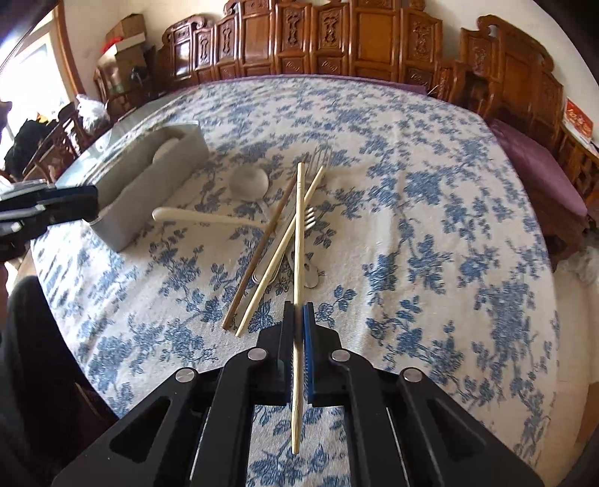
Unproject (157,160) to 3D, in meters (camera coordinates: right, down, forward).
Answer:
(-0.170, -0.112, 0.224)

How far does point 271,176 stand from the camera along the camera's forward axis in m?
0.263

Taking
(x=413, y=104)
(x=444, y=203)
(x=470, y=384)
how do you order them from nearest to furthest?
(x=470, y=384) < (x=444, y=203) < (x=413, y=104)

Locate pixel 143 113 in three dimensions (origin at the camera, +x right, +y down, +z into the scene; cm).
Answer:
(-62.9, -56.5, 64.7)

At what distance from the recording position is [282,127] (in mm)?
342

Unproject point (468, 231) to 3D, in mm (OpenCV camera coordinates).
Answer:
(179, -23, 194)

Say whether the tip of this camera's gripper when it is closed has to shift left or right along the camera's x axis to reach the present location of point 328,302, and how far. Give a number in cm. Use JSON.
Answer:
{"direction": "right", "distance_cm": 2.2}

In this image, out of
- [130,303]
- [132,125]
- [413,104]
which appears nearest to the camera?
[130,303]

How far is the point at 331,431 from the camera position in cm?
11.5

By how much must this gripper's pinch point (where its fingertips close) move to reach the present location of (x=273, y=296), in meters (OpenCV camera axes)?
(-0.020, -0.002, 0.047)

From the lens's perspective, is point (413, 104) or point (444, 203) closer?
point (444, 203)

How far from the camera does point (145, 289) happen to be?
0.187 m

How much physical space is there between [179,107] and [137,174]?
0.406 m

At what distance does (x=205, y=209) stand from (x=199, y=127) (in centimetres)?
13.6

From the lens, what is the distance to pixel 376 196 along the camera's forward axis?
0.750ft

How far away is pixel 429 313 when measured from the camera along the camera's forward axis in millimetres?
154

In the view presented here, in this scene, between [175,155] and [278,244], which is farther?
[175,155]

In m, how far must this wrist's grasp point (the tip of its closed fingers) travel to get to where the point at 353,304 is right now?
0.055

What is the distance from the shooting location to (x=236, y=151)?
30.7cm

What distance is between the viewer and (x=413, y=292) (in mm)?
166

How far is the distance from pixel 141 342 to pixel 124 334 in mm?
25

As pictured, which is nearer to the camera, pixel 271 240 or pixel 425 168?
pixel 271 240

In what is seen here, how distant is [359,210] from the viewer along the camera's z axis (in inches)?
8.63

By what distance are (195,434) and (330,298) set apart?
13.5cm

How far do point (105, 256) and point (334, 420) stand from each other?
306mm

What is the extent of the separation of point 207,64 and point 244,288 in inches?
70.61

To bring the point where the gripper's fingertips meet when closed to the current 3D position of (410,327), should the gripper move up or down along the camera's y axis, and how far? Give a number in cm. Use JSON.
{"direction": "down", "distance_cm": 1.9}
